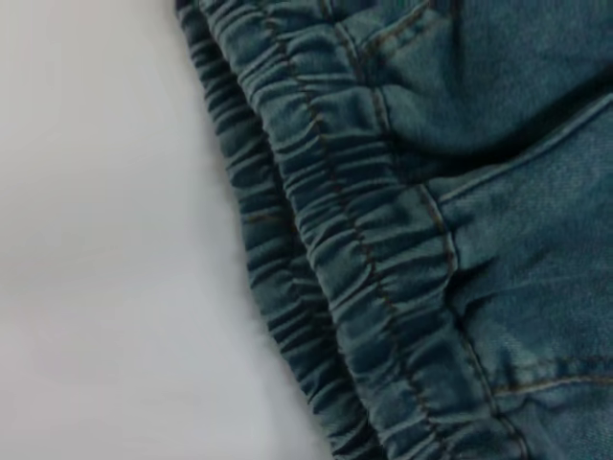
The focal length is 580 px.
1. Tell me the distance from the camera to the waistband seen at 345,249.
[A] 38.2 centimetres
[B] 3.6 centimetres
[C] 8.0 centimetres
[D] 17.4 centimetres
D
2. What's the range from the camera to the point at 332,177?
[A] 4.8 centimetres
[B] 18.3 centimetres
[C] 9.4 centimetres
B
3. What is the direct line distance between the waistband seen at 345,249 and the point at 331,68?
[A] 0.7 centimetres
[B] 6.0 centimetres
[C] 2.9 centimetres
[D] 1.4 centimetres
B
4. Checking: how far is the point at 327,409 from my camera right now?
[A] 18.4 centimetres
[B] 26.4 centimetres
A
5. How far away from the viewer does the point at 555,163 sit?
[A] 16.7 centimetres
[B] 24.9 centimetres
A
